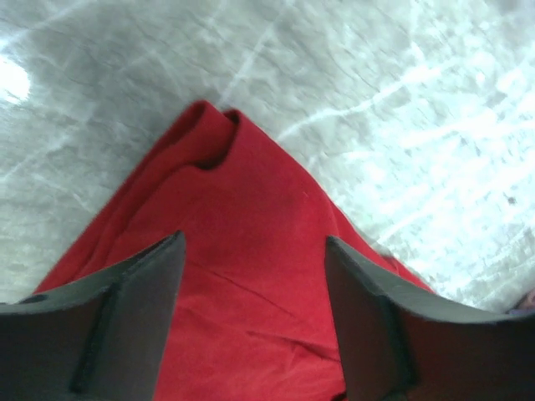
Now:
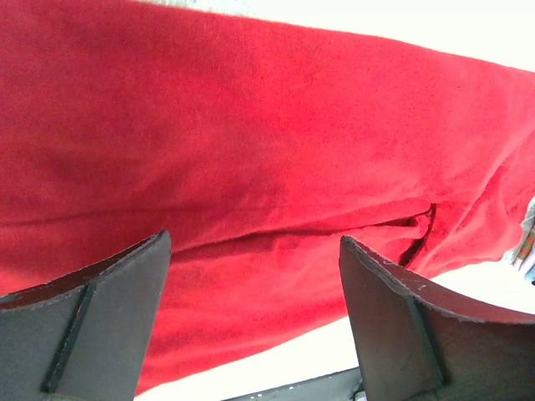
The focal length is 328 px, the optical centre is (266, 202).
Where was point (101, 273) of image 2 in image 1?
on the gripper
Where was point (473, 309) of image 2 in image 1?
on the gripper
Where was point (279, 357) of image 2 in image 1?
out of view
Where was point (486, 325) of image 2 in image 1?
on the gripper
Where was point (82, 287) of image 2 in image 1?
on the gripper
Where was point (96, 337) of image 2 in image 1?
on the gripper
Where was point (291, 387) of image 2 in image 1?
out of view
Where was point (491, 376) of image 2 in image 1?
on the gripper
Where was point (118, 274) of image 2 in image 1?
on the gripper
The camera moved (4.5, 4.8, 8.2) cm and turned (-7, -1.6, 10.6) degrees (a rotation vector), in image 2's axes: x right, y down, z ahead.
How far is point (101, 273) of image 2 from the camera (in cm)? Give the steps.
Same point in image 1: it moves with the camera, so can't triangulate
Estimated depth ~ 9.5 cm
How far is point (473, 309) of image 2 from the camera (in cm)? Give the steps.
Same point in image 1: it moves with the camera, so can't triangulate
Estimated depth ~ 6.8 cm
